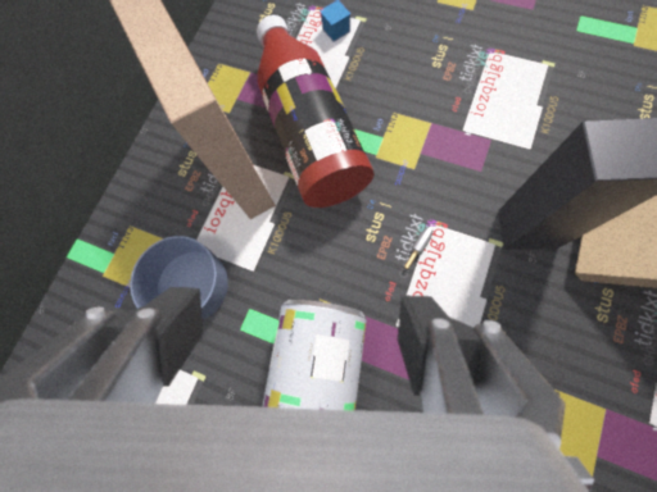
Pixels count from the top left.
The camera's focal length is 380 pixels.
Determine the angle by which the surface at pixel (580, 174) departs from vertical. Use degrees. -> approx. 0 deg
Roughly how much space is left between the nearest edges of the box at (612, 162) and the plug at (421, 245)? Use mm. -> approx. 59 mm
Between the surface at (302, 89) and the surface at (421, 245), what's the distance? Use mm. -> approx. 165 mm
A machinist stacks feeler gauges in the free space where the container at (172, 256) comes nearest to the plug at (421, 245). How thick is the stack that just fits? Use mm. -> approx. 155 mm
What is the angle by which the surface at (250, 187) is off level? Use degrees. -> approx. 90 deg
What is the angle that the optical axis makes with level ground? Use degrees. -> approx. 73 deg
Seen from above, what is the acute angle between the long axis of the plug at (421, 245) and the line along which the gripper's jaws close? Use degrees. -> approx. 58 deg
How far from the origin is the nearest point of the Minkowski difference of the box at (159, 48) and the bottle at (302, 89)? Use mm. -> approx. 26 mm
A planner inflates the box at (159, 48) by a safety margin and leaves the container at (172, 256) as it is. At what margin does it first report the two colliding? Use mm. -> approx. 44 mm
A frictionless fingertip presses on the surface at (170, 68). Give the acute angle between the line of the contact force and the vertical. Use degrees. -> approx. 0 deg
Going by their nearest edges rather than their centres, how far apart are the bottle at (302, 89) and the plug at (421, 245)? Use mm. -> approx. 62 mm
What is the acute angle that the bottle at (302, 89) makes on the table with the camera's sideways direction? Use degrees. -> approx. 69 deg
